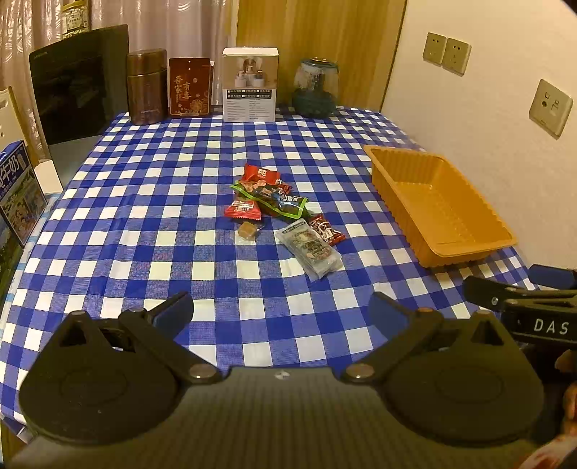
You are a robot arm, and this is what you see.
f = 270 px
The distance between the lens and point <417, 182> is 0.52 m.
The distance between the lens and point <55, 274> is 0.27 m.
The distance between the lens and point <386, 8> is 0.57 m.
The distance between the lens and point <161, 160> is 0.49 m.
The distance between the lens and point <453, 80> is 0.50 m.
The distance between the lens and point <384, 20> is 0.61 m.
